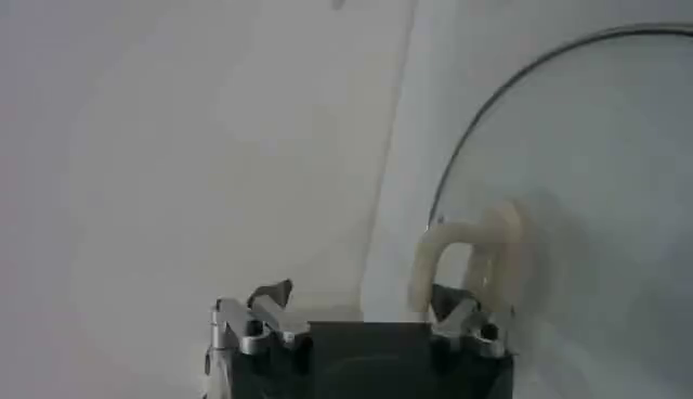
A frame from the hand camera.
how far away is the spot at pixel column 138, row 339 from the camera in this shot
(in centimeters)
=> Approx. 57.9 cm
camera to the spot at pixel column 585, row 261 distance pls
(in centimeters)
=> Approx. 16.5 cm
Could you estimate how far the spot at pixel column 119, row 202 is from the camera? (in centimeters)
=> Approx. 51.1 cm
